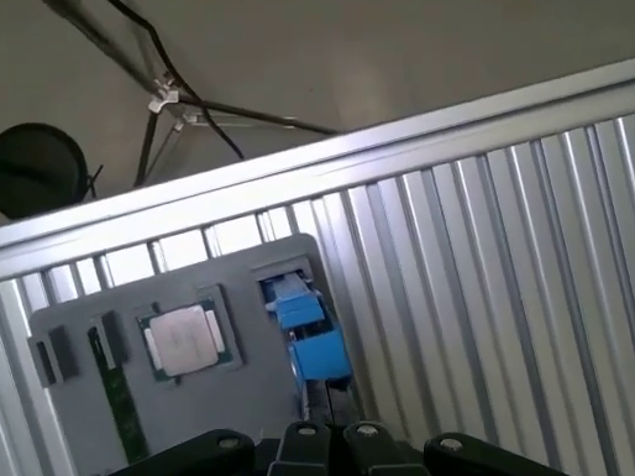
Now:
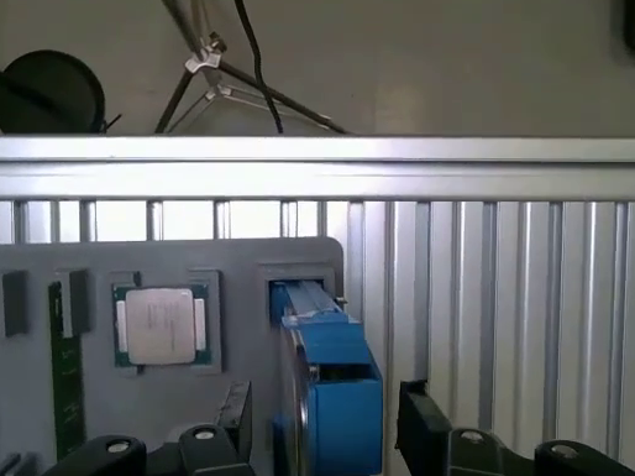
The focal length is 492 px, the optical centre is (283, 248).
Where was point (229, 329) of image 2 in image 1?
[239, 329]
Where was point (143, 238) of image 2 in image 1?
[152, 273]
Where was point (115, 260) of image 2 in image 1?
[133, 297]
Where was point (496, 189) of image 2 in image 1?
[428, 157]
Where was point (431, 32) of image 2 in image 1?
[367, 12]
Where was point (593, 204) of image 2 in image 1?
[512, 148]
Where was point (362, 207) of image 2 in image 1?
[322, 201]
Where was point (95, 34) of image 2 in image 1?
[59, 97]
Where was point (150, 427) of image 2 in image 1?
[199, 423]
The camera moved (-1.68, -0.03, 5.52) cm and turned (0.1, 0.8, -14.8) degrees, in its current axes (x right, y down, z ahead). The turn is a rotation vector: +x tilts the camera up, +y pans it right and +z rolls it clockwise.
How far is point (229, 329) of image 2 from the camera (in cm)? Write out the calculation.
Match in image 1: (239, 329)
Lens distortion: small
Without the rotation = (239, 329) rotated by (-0.1, -0.8, 14.8) degrees = (213, 315)
Parallax in x = 213 - 229 = -16 px
Pixels from centre = 213 - 283 = -70 px
Depth = (focal length × move right - pixels from centre × move ahead) / parallax = (492 × (-1.68) - (-70) × 5.52) / (-16) = (-826.56 - (-386.4)) / (-16) = -440.16 / (-16) = 27.5 cm
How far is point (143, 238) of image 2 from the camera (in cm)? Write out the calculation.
Match in image 1: (152, 273)
Lens distortion: small
Without the rotation = (152, 273) rotated by (-0.1, -0.8, 14.8) degrees = (143, 239)
Parallax in y = 239 - 238 = 1 px, too small to triangulate
Estimated depth ≈ 28.5 cm
